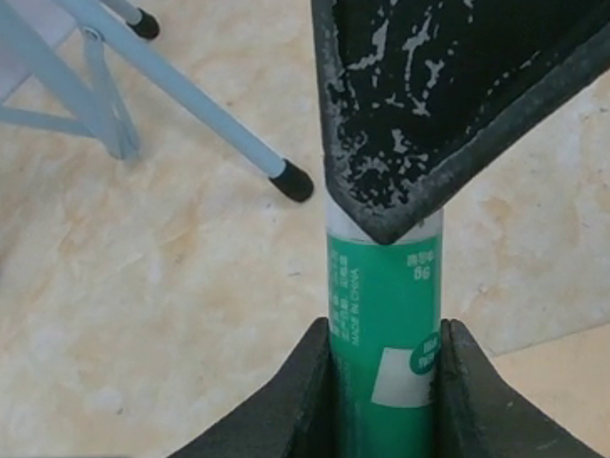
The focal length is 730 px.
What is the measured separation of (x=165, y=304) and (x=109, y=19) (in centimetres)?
17.6

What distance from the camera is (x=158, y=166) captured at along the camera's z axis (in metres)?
0.53

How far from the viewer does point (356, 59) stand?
0.296ft

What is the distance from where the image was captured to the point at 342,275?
114mm

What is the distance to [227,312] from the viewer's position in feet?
1.46

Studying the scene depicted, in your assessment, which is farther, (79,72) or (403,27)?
(79,72)

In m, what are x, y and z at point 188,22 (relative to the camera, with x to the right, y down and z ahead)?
(-0.092, -0.166, 0.603)

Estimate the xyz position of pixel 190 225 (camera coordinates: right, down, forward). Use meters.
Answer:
(-0.074, -0.002, 0.490)

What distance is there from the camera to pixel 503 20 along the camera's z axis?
0.259 ft

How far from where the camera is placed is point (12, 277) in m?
0.53

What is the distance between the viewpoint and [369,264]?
11.1 cm

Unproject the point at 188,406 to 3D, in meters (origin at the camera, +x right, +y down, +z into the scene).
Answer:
(-0.065, 0.101, 0.420)

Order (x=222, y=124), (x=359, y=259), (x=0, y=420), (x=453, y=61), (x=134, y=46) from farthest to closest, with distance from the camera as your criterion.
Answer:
(x=0, y=420)
(x=222, y=124)
(x=134, y=46)
(x=359, y=259)
(x=453, y=61)

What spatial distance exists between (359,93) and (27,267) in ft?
1.58

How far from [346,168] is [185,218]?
406 millimetres

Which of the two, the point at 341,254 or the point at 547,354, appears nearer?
the point at 341,254

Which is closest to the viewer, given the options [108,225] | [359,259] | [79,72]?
[359,259]

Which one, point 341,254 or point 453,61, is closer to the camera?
point 453,61

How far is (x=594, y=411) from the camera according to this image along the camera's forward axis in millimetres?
329

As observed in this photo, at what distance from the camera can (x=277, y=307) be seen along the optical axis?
43.2 centimetres

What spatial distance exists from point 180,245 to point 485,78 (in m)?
0.41

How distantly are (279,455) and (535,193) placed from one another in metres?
0.35

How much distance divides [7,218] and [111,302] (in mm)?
137
